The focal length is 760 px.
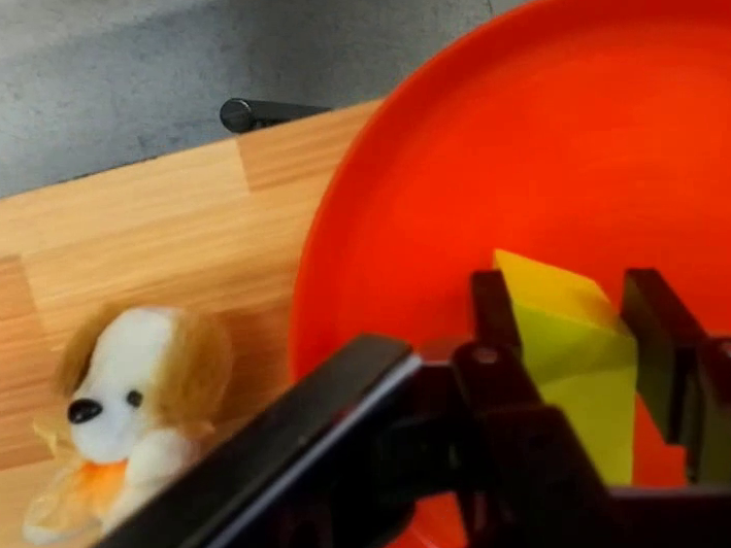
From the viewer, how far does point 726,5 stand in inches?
6.44

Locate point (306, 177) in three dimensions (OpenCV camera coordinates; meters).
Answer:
(-0.016, -0.027, 0.209)

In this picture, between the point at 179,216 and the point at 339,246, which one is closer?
the point at 339,246

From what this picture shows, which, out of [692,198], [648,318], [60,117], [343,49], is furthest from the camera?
[60,117]

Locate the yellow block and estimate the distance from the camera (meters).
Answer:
(578, 362), 0.162 meters

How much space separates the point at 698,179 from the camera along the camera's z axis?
0.559 ft

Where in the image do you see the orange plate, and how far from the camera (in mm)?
(716,144), 168 mm

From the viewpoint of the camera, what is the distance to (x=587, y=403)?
0.164m

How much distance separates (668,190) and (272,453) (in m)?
0.115

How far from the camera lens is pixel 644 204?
17.4 cm

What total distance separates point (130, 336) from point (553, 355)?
0.347ft

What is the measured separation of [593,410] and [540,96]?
75mm

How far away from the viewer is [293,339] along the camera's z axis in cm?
19.3

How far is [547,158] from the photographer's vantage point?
0.178 m

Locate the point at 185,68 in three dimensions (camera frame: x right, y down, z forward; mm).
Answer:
(-188, -217, 810)

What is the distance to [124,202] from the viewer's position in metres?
0.221

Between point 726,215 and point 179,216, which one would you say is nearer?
point 726,215

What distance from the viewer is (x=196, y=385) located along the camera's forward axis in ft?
0.683
